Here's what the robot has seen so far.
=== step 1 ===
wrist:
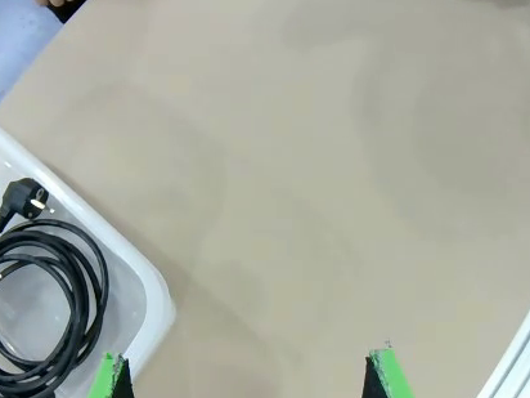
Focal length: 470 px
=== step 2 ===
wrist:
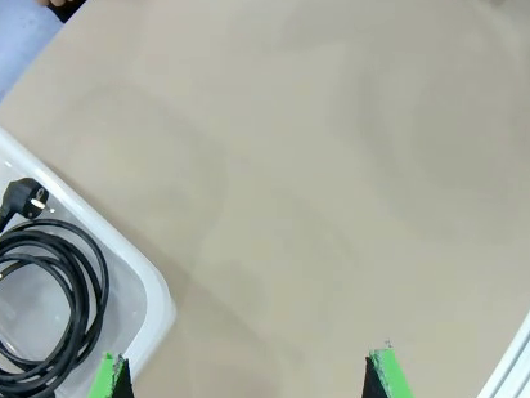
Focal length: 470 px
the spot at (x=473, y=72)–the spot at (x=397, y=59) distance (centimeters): 8.3
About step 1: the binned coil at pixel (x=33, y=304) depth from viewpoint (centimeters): 40.8
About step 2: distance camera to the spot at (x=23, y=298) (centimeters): 41.0
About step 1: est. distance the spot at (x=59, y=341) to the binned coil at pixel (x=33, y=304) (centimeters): 7.2
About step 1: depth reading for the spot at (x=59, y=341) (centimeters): 36.0
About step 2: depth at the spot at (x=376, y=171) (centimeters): 42.6
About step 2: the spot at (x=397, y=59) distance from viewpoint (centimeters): 45.7
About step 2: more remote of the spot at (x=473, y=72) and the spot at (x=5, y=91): spot at (x=5, y=91)
